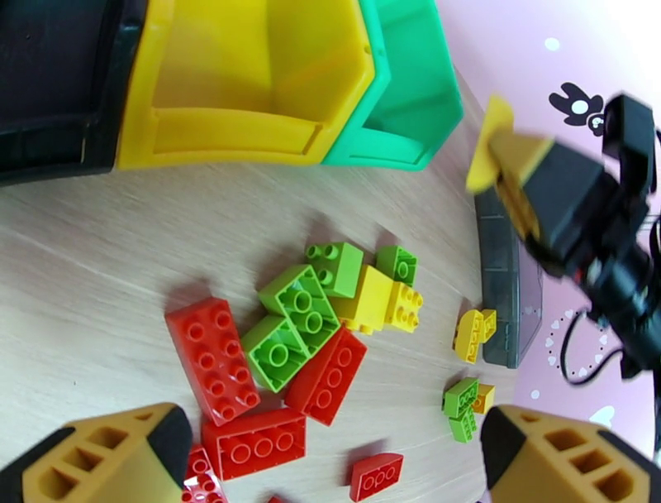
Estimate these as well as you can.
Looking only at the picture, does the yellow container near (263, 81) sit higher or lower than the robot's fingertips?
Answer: higher
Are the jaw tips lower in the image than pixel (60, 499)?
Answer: nope
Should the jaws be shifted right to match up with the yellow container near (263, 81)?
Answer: nope
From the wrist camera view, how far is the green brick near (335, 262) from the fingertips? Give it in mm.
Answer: 133 millimetres
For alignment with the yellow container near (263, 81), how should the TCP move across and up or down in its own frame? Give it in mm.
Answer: 48 millimetres left; 93 millimetres up
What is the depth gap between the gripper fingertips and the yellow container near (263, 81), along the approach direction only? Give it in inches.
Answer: 7.0 inches
